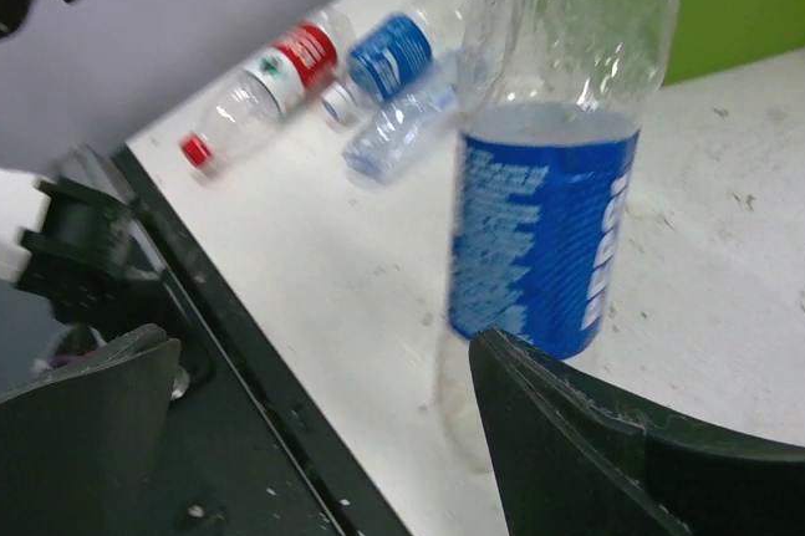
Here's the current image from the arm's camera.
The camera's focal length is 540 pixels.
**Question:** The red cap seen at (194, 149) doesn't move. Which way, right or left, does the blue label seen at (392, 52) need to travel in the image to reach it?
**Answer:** left

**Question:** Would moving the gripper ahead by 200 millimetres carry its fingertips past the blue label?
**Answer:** no

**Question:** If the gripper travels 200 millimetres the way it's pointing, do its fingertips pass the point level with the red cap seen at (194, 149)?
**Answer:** no

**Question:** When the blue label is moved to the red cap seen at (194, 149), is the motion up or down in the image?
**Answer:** down

